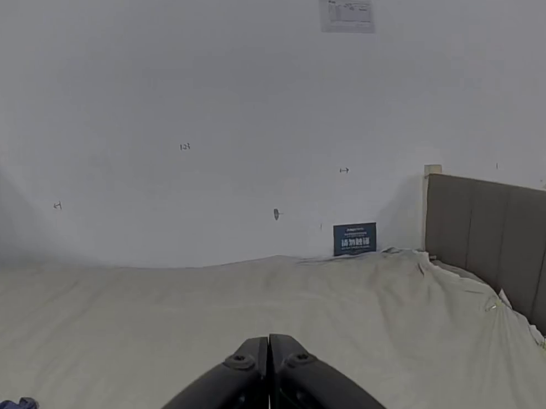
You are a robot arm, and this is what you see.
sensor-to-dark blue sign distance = 1.241m
